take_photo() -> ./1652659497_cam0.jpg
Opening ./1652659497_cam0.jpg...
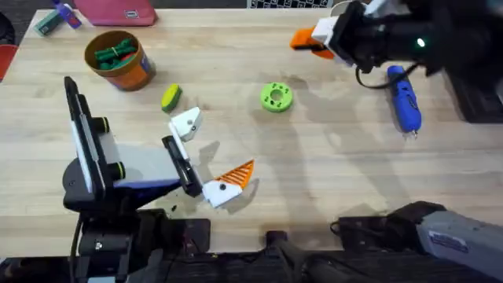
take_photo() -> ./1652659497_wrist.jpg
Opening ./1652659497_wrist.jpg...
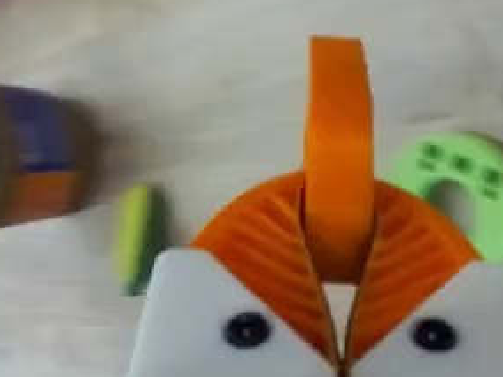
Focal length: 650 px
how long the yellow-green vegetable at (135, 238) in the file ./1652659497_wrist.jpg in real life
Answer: 9.2 cm
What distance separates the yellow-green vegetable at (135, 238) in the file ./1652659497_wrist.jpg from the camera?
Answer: 53.3 cm
